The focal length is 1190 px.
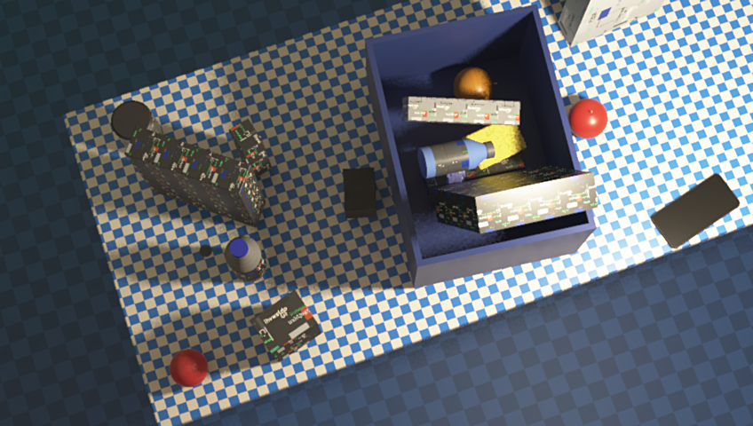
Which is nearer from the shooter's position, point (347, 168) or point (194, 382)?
point (194, 382)

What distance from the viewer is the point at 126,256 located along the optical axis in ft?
7.065

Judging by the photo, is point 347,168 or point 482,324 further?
point 482,324

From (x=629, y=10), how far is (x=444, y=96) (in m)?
0.371

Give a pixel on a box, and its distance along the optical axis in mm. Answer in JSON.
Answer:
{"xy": [515, 198], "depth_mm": 1862}

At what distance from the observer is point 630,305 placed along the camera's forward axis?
3.066m

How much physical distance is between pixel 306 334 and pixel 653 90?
2.612 feet

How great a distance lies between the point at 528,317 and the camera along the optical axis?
10.040 feet

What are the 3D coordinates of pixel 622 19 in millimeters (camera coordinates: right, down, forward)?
(455, -360, 2203)

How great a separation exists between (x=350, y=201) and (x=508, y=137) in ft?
0.987

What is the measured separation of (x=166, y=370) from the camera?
2.108 meters

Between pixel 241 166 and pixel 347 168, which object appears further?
pixel 347 168

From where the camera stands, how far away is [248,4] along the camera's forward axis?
3.253 meters

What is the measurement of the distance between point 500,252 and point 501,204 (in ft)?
0.440

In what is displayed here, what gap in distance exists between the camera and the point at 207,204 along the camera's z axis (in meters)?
2.107

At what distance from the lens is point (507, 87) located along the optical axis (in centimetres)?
221.8

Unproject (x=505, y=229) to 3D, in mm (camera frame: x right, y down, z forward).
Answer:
(235, 30, 2159)

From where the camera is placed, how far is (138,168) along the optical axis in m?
2.000
